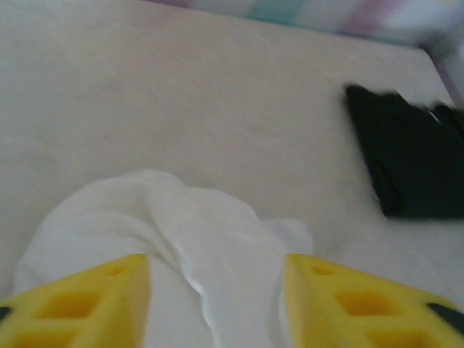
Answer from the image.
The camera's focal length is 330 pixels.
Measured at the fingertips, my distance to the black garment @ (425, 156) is 16.3 in.
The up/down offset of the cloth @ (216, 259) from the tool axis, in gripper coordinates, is 5.7 in down.
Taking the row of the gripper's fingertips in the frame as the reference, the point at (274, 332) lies below it.
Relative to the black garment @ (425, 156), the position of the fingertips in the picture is lower.
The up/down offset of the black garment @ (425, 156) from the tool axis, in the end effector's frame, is 4.6 in down.
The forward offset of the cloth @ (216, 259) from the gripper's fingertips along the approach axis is 5.9 in.
